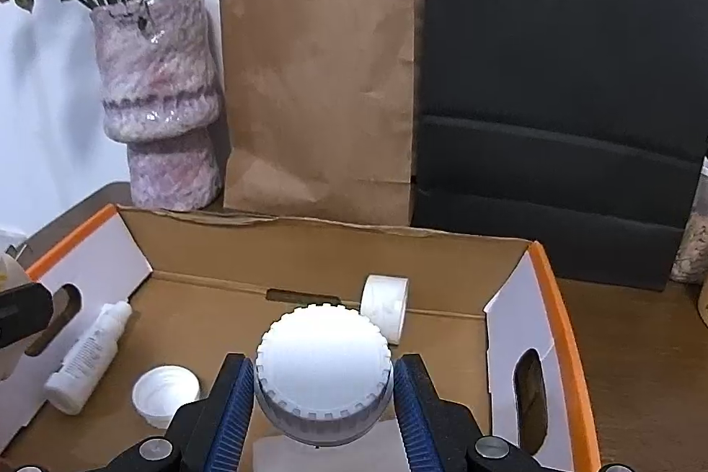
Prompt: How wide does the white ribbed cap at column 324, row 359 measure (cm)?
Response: That'd be about 3.5 centimetres.

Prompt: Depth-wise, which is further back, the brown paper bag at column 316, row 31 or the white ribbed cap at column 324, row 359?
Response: That's the brown paper bag.

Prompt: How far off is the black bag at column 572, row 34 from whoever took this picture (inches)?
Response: The camera is 10.4 inches from the black bag at column 572, row 34.

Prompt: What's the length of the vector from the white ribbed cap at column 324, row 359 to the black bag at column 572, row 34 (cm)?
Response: 30.4 centimetres or so.

